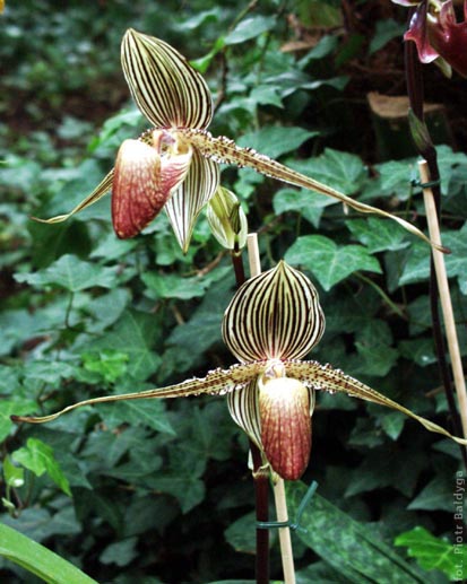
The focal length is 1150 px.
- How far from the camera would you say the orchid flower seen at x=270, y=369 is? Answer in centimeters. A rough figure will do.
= 64
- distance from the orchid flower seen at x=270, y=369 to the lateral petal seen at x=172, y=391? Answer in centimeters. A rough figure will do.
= 6
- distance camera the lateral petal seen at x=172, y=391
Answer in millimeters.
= 625
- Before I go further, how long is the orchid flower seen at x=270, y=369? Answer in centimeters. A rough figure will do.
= 25
